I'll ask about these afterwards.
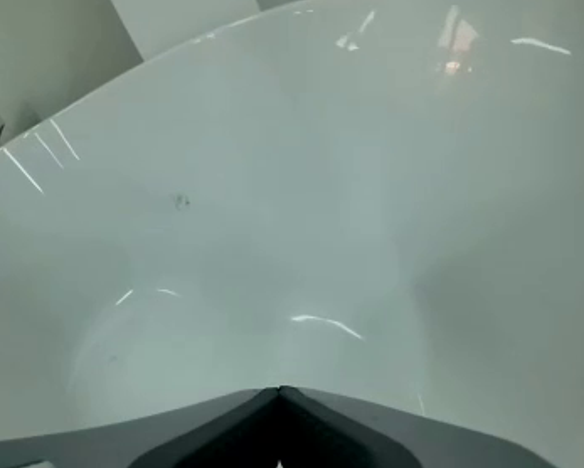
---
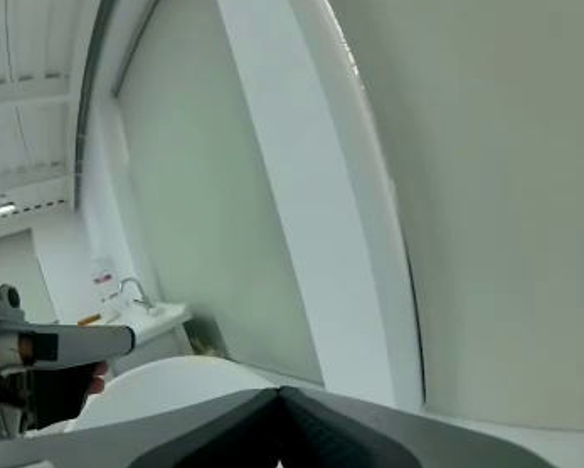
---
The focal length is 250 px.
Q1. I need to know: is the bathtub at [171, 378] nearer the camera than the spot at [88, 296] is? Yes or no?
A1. yes

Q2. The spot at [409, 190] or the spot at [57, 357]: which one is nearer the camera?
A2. the spot at [57, 357]

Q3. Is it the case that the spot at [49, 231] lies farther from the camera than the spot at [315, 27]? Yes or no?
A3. yes

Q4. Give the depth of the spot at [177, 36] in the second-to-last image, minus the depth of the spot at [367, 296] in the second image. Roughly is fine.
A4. -225 mm

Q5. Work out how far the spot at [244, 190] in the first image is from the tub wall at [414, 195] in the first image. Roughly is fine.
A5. 219 mm

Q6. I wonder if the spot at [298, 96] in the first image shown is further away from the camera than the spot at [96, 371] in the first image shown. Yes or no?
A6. no

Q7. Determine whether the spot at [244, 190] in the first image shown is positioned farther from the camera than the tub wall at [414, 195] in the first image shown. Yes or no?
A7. yes

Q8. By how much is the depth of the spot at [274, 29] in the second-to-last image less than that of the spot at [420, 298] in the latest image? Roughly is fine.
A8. 390 mm

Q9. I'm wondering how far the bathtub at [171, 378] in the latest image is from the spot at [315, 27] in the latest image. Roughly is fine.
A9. 1275 mm

